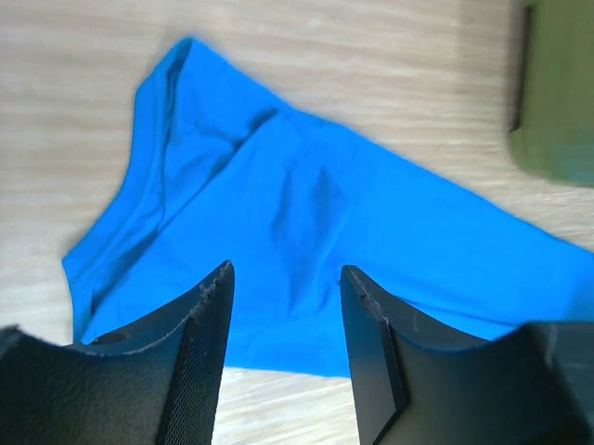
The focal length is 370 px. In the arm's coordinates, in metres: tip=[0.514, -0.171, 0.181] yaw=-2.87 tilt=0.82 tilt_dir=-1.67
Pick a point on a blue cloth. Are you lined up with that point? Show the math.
Blue cloth: at (246, 180)
Spot straight below the gripper: (221, 224)
Gap right in the picture ≈ 0.020 m
Gap up in the picture ≈ 0.035 m
Picture right, in the arm's axes = (cos(yaw), sin(yaw)) = (cos(-2.87), sin(-2.87)) = (-0.963, -0.268)
Picture up, in the arm's axes = (-sin(yaw), cos(yaw)) = (0.268, -0.963)
Move = gap right * picture right + gap up * picture up = 0.020 * (-0.963, -0.268) + 0.035 * (0.268, -0.963) = (-0.010, -0.039) m
New position = tip + move = (0.514, -0.171) + (-0.010, -0.039) = (0.504, -0.210) m
Distance to move = sqrt((-0.010)^2 + (-0.039)^2) = 0.040 m
Lined up (within 0.02 m)? 0.040 >= 0.02, so no
